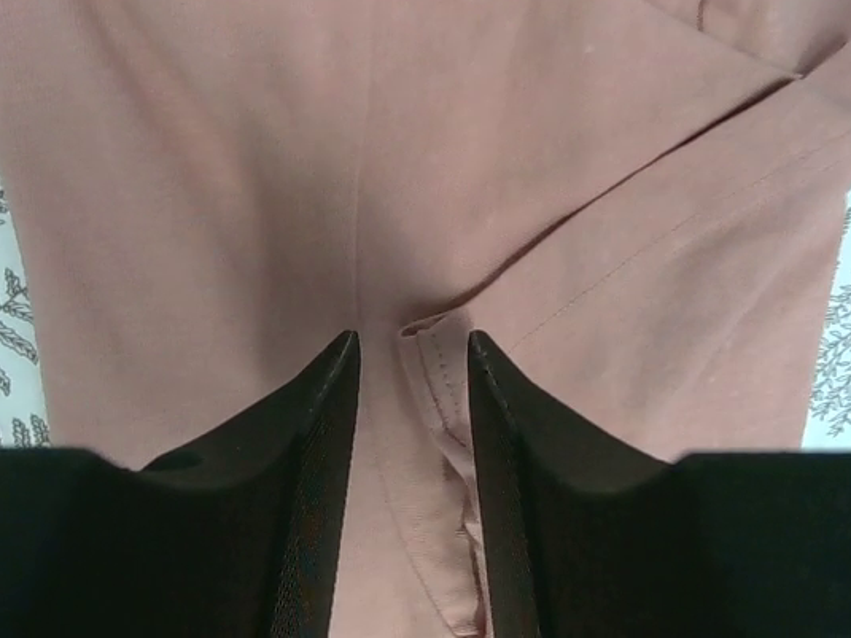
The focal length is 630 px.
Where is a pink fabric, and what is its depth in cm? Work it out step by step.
Pixel: (567, 116)
Opposite edges: (24, 256), (834, 256)
Apparent size = 834 − 24 = 810 px
Real size ≈ 21.5 cm
Distance from the camera = focal length × real size ÷ apparent size = 630 × 21.5 ÷ 810 = 16.7 cm
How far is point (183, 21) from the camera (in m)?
0.13
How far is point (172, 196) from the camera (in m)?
0.14
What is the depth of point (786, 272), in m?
0.18
